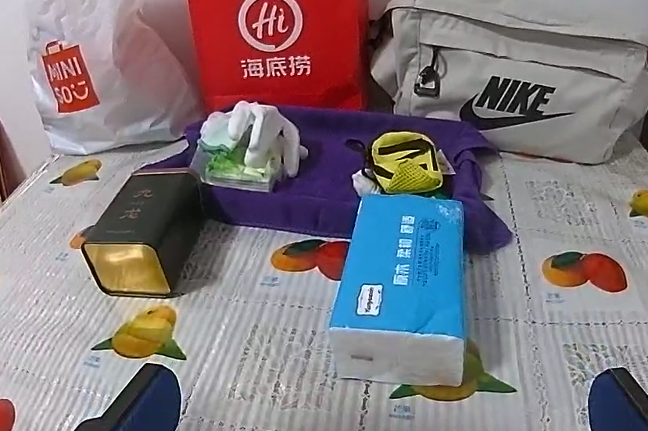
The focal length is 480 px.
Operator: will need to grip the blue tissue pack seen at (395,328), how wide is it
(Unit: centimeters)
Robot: approximately 8.4 centimeters
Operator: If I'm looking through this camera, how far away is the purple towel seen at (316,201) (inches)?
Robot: approximately 17.6 inches
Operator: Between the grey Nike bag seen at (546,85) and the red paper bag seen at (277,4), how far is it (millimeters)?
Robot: approximately 351 millimeters
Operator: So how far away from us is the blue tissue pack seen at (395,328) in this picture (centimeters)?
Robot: approximately 29.9 centimeters
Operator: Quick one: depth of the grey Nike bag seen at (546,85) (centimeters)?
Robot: approximately 54.5 centimeters
